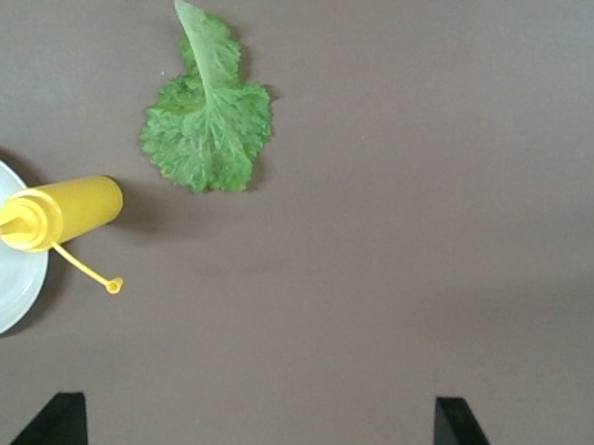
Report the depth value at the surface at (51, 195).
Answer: roughly 44.1 cm
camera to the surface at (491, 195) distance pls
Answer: roughly 54.9 cm
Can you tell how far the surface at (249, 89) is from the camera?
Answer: roughly 53.8 cm
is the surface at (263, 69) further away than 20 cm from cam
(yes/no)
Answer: yes
